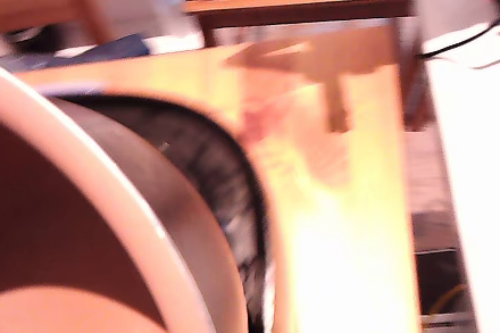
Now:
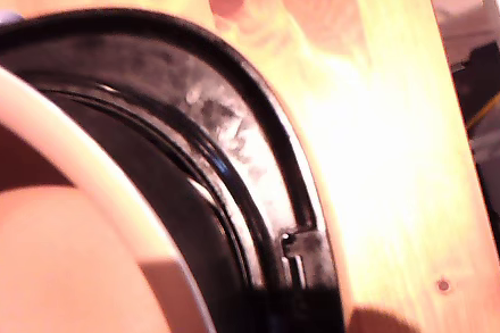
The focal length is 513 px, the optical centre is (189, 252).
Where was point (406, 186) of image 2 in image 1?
[360, 298]
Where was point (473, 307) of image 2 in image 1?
out of view
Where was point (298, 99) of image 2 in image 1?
[290, 213]
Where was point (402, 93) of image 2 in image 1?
[370, 227]
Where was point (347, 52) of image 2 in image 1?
[333, 188]
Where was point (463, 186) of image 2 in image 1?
[404, 309]
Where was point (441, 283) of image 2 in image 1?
out of view
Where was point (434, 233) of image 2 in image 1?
out of view
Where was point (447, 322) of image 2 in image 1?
out of view
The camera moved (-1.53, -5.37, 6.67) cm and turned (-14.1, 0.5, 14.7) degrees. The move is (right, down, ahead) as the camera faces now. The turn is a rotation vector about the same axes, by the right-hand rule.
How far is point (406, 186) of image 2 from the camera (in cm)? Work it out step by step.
Same point in image 1: (360, 298)
Lens distortion: small
Without the rotation = (360, 298) rotated by (14.1, -0.5, -14.7) degrees = (348, 127)
Parallax in y = 127 − 186 = -59 px
Pixels from centre = 127 − 252 = -125 px
Depth = (focal length × move down − pixels from centre × move ahead) / parallax = (513 × (-5.37) − (-125) × 6.67) / (-59) = (-2754.81 − (-833.75)) / (-59) = -1921.06 / (-59) = 32.6 cm
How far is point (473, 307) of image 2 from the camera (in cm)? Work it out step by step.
Same point in image 1: out of view, so can't triangulate
Estimated depth ≈ 31.4 cm
